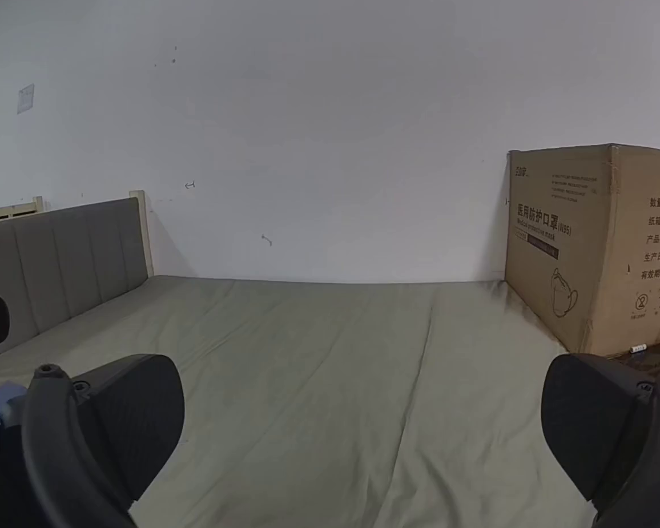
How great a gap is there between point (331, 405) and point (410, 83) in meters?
1.04

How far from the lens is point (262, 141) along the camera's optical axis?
114.9 cm

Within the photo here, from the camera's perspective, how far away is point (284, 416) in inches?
21.99

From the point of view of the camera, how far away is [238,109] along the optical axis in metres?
1.13

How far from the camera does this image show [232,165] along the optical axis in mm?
1194

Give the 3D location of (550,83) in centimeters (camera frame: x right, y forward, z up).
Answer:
(84.2, 90.5, 66.1)

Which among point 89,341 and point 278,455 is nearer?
point 278,455

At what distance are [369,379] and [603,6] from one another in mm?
1702

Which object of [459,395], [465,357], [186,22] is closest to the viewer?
[459,395]

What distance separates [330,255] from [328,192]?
9.42 inches

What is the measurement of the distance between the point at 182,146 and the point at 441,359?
3.989 feet

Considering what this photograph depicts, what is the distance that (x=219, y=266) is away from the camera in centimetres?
132.7

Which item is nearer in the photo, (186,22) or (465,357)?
(465,357)

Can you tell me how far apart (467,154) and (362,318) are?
0.69 meters

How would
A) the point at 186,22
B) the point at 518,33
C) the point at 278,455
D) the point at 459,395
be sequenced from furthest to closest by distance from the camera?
the point at 186,22 → the point at 518,33 → the point at 459,395 → the point at 278,455

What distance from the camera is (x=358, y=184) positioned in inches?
45.08

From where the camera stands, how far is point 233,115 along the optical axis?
1135 mm

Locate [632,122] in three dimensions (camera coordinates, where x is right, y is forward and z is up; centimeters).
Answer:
(128.7, 86.9, 54.2)

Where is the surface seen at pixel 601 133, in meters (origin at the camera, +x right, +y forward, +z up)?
(1.100, 0.921, 0.481)

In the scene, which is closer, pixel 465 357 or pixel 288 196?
pixel 465 357

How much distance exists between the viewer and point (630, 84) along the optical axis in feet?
2.68

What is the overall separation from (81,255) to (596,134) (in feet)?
6.58

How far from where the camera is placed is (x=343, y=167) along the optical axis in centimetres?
113.5
